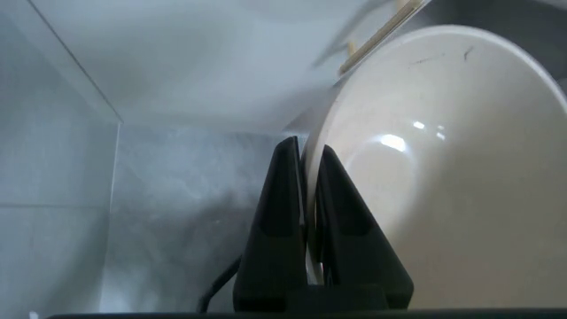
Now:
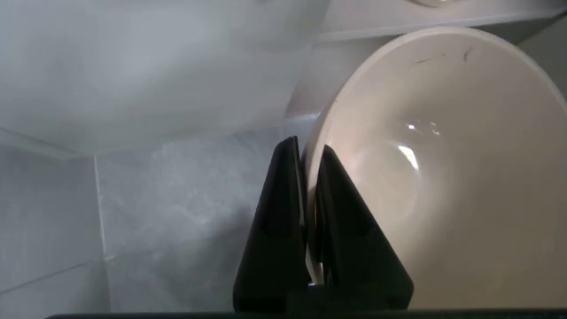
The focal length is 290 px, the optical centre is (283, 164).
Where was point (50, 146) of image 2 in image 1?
[109, 111]
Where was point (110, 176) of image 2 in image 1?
[129, 144]
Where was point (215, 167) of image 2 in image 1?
[216, 156]
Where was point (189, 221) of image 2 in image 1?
[185, 193]
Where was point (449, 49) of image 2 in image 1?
moved
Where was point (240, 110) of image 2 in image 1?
[255, 117]
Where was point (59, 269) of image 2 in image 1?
[86, 207]
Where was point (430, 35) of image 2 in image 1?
moved
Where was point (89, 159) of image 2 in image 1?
[116, 126]
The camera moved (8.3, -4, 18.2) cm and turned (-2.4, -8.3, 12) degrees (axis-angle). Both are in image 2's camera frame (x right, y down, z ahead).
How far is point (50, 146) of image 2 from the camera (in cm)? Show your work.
Same point in image 1: (109, 111)
Lens distortion: small
Without the rotation = (109, 111) rotated by (2.4, 8.3, -12) degrees = (153, 134)
Shift in x = 153 - 50 = 103 px
Pixels from centre = 153 - 283 = -130 px
Depth = (focal length · move right - pixels from centre · move ahead) / shift = (290 · 8.3 - (-130) · 18.2) / 103 = (2407 - (-2366)) / 103 = 4773 / 103 = 46.3 cm
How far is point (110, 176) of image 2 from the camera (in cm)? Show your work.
Same point in image 1: (129, 144)
Lens distortion: small
Without the rotation = (129, 144) rotated by (2.4, 8.3, -12) degrees = (177, 160)
Shift in x = 177 - 110 = 67 px
Pixels from centre = 177 - 283 = -106 px
Depth = (focal length · move right - pixels from centre · move ahead) / shift = (290 · 8.3 - (-106) · 18.2) / 67 = (2407 - (-1929.2)) / 67 = 4336.2 / 67 = 64.7 cm
